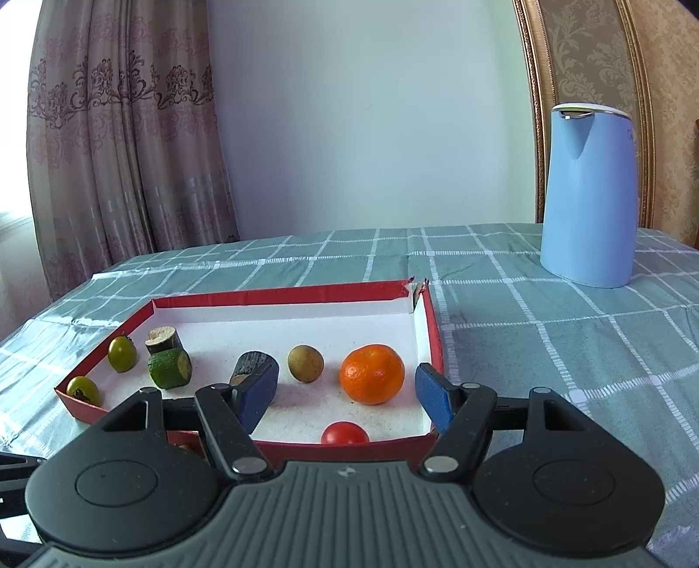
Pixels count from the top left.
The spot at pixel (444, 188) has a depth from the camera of 40.0 inches.
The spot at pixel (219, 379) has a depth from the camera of 10.2 inches.
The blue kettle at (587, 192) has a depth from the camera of 12.1 inches.
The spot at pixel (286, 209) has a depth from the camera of 50.9 inches.
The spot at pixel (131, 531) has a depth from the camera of 1.3 inches.
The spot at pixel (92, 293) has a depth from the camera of 20.7 inches.
